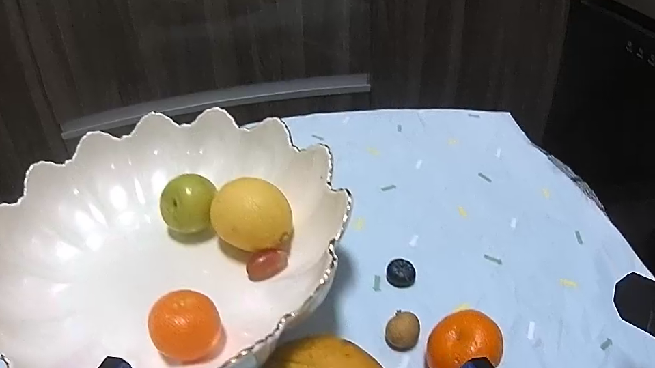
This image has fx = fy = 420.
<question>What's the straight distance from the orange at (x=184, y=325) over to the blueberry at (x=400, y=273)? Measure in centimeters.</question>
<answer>The distance is about 15 cm.</answer>
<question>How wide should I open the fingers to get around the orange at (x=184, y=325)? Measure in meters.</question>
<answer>Looks like 0.04 m.</answer>
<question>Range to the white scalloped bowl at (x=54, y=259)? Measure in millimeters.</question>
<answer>I'd say 310 mm.</answer>
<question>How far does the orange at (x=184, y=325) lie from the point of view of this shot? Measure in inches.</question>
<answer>Around 9 in.</answer>
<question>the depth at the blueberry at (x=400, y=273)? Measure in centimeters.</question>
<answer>Around 30 cm.</answer>
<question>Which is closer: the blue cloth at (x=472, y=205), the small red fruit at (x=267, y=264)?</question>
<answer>Should be the small red fruit.</answer>
